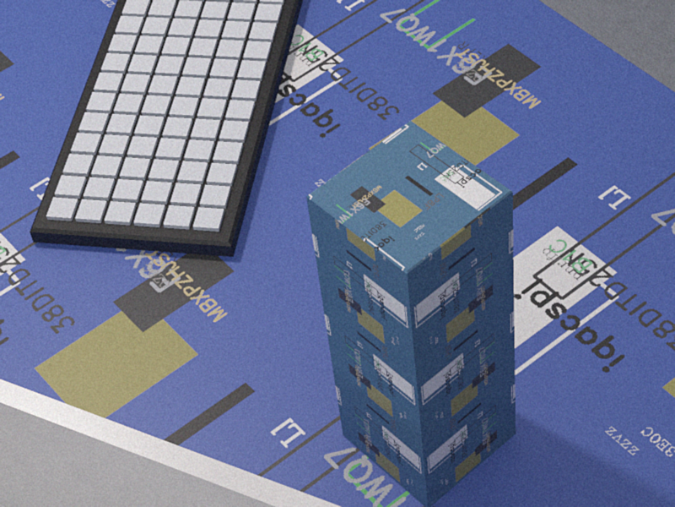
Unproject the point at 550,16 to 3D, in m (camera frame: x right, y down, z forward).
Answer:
(0.147, -0.163, 1.134)

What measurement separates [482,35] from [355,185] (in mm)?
383

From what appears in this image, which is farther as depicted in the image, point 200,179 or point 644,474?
point 200,179

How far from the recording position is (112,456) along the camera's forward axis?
79.9cm

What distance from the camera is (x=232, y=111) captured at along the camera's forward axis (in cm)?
107.8

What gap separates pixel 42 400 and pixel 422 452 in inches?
7.66

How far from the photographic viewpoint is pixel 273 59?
111.1 cm

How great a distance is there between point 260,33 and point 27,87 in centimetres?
16.5

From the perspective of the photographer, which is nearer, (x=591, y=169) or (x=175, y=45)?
(x=591, y=169)

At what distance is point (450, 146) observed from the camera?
41.85 inches

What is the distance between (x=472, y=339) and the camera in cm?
81.6

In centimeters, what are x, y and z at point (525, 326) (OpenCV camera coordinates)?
(11.0, 4.3, 96.3)

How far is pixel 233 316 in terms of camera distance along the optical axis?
3.241ft

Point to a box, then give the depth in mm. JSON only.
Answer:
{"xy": [418, 308], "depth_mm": 763}

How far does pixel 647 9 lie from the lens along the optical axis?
2121 mm

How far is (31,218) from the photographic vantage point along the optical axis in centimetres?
105.5

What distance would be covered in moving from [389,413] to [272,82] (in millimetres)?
321

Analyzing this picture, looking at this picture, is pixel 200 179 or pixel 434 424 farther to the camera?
pixel 200 179
